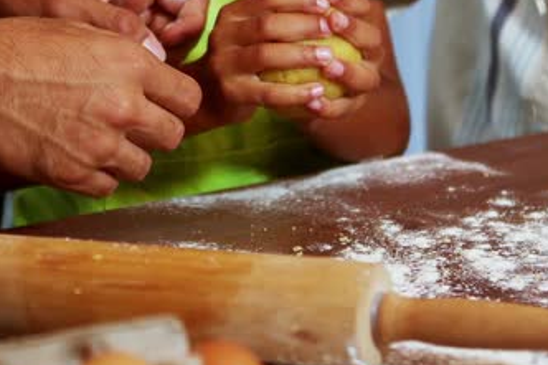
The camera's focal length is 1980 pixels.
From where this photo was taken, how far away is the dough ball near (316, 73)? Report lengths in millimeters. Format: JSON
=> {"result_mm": 1285}
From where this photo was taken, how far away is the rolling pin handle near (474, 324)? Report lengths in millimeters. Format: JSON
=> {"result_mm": 932}
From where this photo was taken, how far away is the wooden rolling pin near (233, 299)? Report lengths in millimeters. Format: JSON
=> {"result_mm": 967}
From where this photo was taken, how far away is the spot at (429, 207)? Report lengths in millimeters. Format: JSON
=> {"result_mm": 1203}
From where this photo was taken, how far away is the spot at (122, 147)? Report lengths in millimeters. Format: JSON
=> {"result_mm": 1194}
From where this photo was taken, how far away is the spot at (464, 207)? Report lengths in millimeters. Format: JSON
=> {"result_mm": 1202}
